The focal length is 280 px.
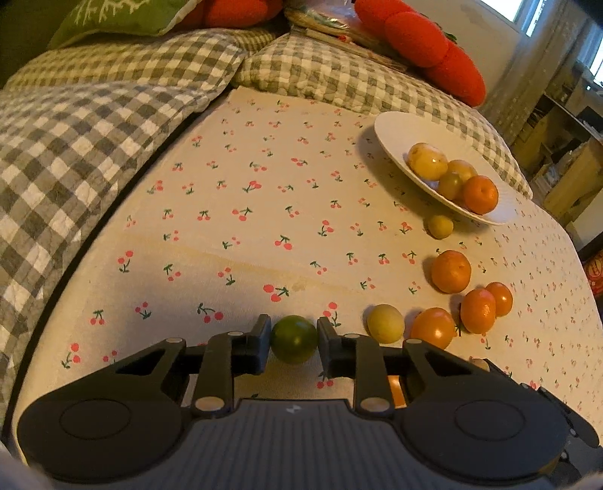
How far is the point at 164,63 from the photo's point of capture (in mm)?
280

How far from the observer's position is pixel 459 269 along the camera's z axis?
0.21 meters

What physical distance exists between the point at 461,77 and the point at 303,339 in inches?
22.84

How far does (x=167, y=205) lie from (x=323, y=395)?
0.19m

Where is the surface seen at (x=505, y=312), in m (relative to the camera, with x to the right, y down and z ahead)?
(0.203, 0.052, 0.208)

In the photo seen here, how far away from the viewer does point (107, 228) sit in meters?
0.19

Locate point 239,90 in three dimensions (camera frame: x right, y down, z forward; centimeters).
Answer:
(-7.8, -24.5, 35.4)

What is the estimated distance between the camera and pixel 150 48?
284 mm

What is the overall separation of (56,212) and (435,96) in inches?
21.81

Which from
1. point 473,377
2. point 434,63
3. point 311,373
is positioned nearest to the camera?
point 473,377

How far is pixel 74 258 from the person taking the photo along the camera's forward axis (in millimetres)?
167

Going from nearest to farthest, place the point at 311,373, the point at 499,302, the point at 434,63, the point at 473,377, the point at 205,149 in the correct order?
the point at 473,377
the point at 311,373
the point at 499,302
the point at 205,149
the point at 434,63

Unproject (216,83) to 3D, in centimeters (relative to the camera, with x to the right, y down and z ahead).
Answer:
(-9.5, -21.6, 29.2)

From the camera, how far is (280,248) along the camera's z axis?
0.704 feet

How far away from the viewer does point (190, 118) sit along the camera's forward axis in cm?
29.0

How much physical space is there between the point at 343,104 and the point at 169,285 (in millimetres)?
362

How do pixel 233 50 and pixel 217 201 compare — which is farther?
pixel 233 50

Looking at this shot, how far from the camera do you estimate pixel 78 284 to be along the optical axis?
15.7 cm

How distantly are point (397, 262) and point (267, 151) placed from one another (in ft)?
0.57

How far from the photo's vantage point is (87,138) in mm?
171

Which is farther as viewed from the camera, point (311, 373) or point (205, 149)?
point (205, 149)

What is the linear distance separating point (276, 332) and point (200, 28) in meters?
0.56

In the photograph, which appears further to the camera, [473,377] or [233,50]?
[233,50]
